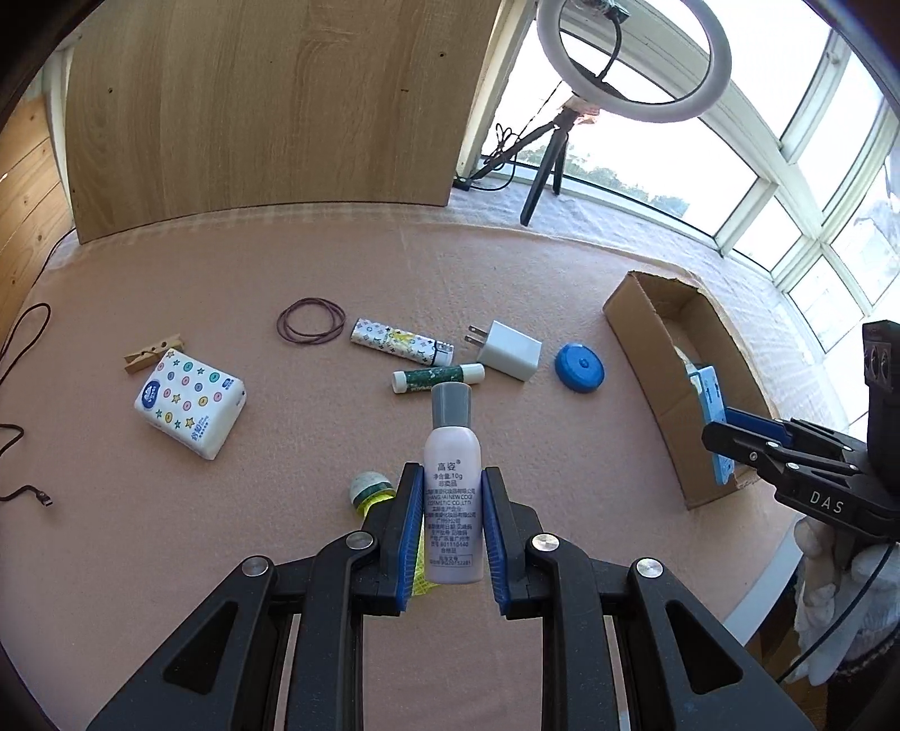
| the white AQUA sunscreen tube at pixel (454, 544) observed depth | 9.9 centimeters |
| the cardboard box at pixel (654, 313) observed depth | 29.9 centimeters |
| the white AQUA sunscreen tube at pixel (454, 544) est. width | 1.8 centimeters |
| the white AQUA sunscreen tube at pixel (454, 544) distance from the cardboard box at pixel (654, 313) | 30.8 centimeters |
